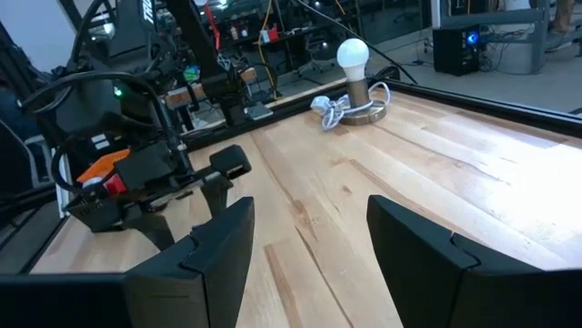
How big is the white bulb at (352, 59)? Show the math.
True size ≈ 8.0 cm
Endpoints: (352, 38), (352, 80)
Size in the image = 80 - 38 = 42 px
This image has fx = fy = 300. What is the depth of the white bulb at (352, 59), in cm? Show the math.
Depth = focal length * true size / size in the image = 300 * 8.0 / 42 = 57.1 cm
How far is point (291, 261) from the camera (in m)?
0.306
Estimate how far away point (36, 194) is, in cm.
65.4
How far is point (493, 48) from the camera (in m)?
3.159
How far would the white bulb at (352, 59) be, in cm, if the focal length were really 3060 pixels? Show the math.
Depth = focal length * true size / size in the image = 3060 * 8.0 / 42 = 582.9 cm
